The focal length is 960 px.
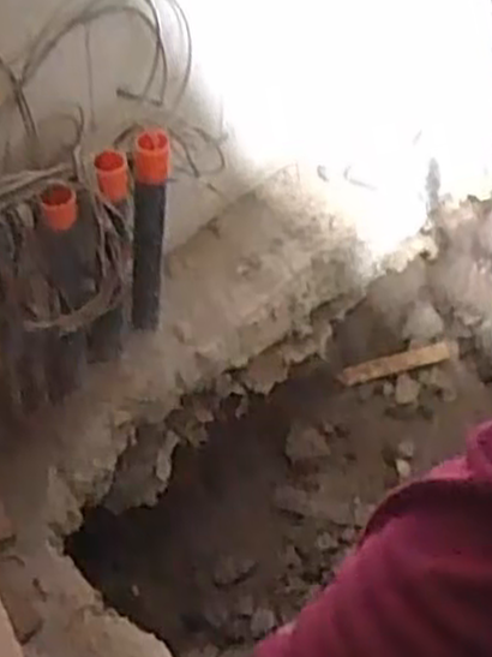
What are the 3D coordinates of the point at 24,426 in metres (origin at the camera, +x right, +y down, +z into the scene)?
(-0.352, 0.157, 1.502)

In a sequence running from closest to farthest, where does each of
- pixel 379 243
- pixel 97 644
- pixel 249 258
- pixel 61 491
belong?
1. pixel 97 644
2. pixel 61 491
3. pixel 249 258
4. pixel 379 243

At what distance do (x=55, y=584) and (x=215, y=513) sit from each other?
50.3 cm

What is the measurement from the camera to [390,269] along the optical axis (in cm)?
200.7

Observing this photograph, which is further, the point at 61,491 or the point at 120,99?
the point at 61,491

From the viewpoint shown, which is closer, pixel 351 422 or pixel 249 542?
pixel 249 542

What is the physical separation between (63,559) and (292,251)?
71.4 centimetres

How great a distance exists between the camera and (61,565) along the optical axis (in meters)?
1.447

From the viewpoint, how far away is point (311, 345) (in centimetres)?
193.4

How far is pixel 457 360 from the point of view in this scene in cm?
214.2

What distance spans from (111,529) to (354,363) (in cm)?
65.3

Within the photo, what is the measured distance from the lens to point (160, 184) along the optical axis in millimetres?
1410

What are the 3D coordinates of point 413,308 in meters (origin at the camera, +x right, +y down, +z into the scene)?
(0.369, -0.044, 2.140)

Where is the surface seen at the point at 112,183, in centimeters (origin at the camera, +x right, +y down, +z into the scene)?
(-18.8, -20.4, 134.3)

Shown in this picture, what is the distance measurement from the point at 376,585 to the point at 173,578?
1.516 m

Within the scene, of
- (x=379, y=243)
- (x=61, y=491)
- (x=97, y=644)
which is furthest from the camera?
(x=379, y=243)

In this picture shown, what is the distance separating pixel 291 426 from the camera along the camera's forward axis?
1.980 metres

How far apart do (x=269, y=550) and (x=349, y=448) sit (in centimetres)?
28.4

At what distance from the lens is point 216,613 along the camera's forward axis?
175.9 centimetres

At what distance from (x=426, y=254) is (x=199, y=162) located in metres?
0.785

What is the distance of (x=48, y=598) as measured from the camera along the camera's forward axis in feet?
4.527

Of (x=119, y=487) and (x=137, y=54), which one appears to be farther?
(x=119, y=487)

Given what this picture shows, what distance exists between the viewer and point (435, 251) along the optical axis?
6.816 ft
